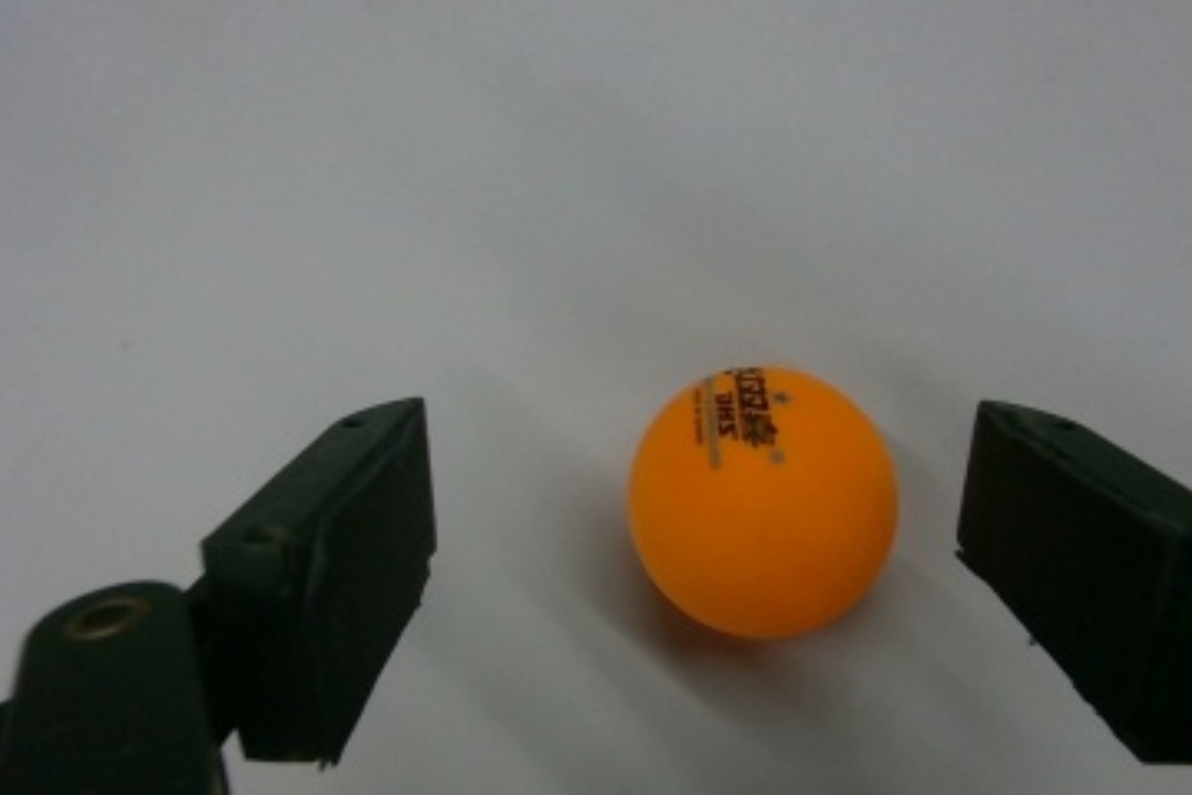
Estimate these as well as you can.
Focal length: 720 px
Please work out how wide the smooth orange ball is. (in cm) roughly 3.6 cm
What's the z-distance of the smooth orange ball from the camera, in cm? roughly 9.1 cm
